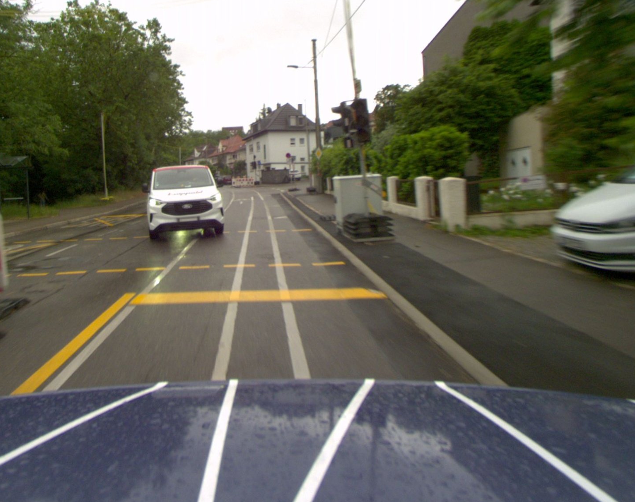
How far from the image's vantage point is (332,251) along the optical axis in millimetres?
8768

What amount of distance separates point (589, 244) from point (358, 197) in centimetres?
449

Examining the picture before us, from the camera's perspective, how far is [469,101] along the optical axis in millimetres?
16539

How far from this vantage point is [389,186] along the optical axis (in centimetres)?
1296

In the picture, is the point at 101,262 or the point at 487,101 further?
the point at 487,101

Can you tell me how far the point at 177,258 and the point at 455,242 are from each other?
5.76m

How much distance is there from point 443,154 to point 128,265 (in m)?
8.24

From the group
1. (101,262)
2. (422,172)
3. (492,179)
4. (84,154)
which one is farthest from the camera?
(84,154)

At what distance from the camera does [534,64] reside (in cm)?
2238

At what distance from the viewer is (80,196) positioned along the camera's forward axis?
27.7 meters

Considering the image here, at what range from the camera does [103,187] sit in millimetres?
27668

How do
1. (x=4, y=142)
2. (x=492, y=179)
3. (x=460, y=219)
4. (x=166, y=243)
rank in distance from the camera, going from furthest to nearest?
(x=492, y=179) > (x=4, y=142) > (x=166, y=243) > (x=460, y=219)

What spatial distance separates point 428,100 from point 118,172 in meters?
22.9

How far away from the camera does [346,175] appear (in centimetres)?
1912

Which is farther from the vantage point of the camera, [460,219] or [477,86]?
[477,86]

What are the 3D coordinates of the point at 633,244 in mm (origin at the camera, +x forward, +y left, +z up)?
(5316, -3387, 145)

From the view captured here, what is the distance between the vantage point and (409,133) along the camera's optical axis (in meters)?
17.5

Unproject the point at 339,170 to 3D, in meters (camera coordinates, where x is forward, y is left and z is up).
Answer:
(19.17, -0.95, 3.80)

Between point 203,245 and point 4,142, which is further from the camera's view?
point 4,142

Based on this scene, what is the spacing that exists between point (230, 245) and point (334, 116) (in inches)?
150

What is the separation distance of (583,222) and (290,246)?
17.8 ft

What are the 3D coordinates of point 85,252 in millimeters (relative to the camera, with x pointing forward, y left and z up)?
(9185, 5701, -105)

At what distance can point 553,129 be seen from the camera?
1326cm
